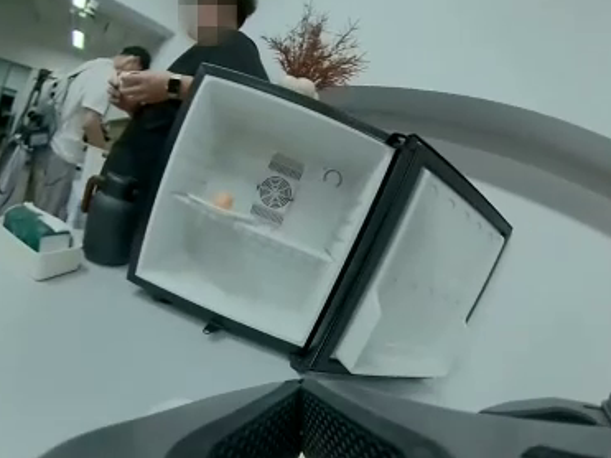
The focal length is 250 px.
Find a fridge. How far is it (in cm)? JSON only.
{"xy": [321, 236], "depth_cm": 65.0}
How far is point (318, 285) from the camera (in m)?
0.540
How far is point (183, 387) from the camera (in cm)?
33.1
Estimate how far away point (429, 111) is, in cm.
63.6
